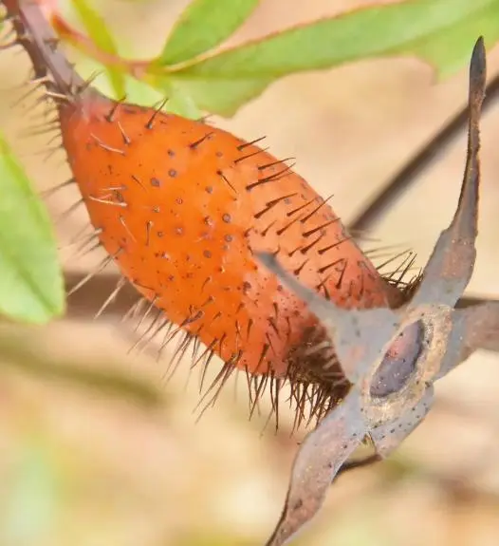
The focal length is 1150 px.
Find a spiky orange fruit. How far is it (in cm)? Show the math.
Location: (211, 227)
Opposite edges: (60, 110), (384, 304)
Size in the image = sqrt((384 - 60)^2 + (304 - 110)^2) = 378 px
Physical size ≈ 3.2 cm
Distance from the camera = focal length * physical size / size in the image = 1150 * 3.2 / 378 = 9.7 cm
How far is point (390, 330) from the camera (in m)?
0.092
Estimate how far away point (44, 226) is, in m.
0.114
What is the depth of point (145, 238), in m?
0.098
